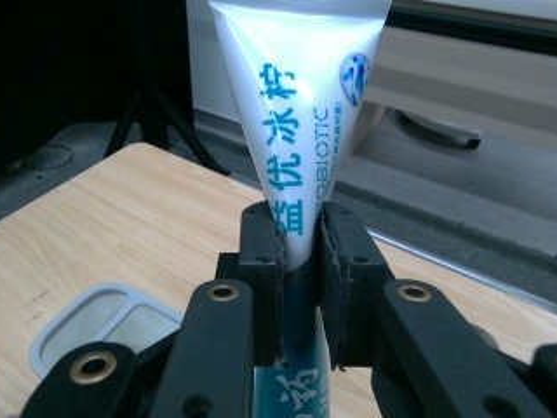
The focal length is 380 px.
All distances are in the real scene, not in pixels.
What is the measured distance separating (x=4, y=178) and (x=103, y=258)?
1362 millimetres

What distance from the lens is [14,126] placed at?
1.386 metres

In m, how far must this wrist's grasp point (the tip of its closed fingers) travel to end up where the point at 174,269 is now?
0.343

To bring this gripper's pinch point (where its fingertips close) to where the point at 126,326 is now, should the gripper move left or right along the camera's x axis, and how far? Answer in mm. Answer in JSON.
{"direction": "left", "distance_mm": 154}

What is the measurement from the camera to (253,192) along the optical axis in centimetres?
53.4

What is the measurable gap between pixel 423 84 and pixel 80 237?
3.773ft

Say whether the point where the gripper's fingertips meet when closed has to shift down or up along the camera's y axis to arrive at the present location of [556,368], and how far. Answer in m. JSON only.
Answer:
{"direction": "down", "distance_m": 0.017}

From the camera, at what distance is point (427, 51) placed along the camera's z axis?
1.179 metres

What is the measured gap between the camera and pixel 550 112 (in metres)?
1.108

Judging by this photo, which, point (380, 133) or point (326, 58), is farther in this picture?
point (380, 133)

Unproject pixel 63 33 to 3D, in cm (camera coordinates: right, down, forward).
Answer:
(-81.8, -66.6, 139.5)

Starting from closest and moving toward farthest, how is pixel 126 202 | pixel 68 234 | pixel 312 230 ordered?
pixel 312 230 → pixel 68 234 → pixel 126 202

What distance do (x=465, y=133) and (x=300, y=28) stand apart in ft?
6.042

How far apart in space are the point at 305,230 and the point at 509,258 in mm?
1385

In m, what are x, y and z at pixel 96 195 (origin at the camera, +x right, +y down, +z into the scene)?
(-0.252, -0.018, 0.514)

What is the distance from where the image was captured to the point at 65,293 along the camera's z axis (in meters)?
0.395

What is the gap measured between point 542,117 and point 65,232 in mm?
1264

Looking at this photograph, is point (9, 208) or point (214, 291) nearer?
point (214, 291)

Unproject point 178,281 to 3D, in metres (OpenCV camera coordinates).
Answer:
(-0.111, 0.080, 0.415)

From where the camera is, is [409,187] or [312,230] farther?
[409,187]

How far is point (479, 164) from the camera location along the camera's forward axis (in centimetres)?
164.5

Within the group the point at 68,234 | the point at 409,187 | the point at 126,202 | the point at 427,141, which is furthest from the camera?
the point at 427,141

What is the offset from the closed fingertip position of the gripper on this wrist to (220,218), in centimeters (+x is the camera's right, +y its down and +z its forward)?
(-8.0, 0.6, 37.9)

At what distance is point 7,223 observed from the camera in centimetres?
46.7

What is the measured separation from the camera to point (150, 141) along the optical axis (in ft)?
4.997

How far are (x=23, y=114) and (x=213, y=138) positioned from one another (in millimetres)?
752

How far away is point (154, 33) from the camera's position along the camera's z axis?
1.355 meters
